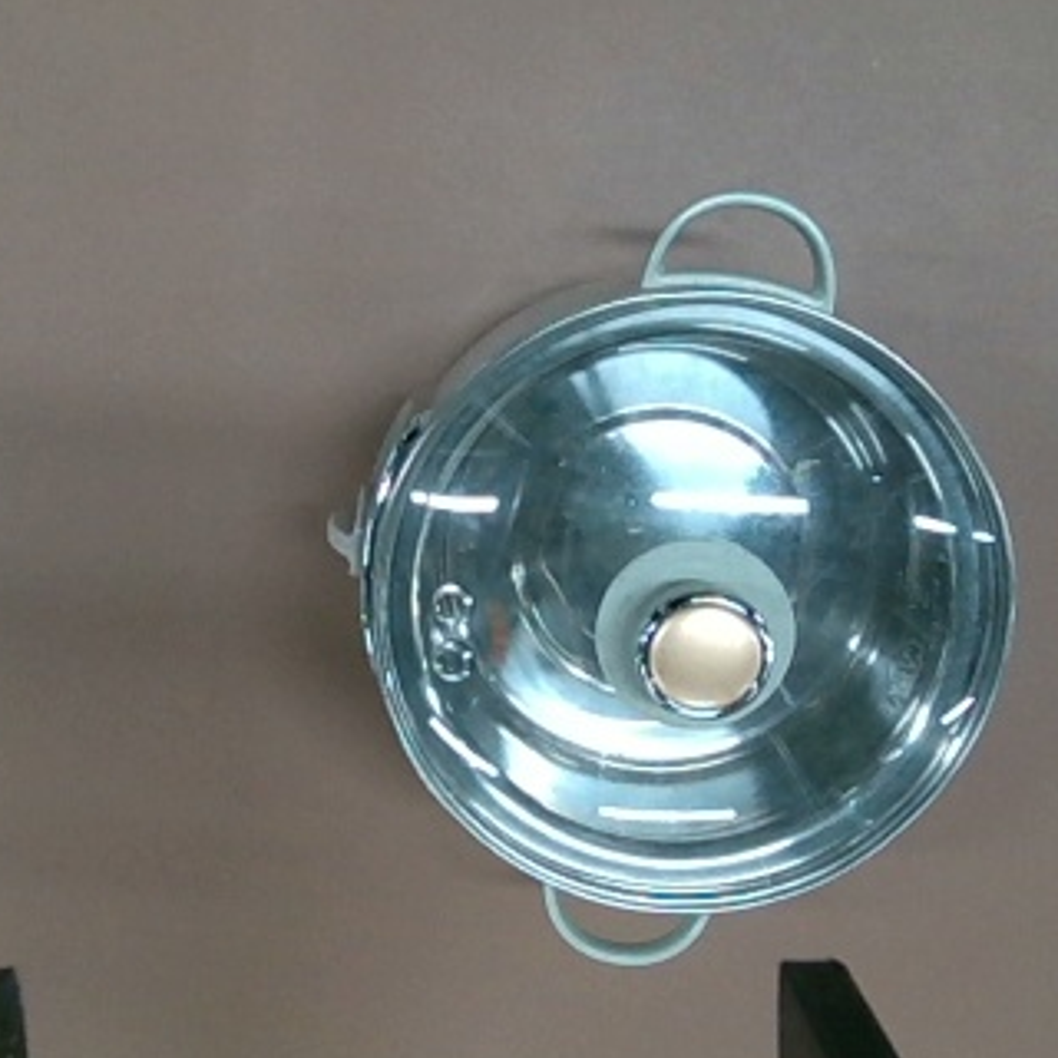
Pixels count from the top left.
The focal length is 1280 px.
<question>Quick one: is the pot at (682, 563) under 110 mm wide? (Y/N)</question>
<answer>N</answer>
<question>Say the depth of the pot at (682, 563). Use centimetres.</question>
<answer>44 cm</answer>
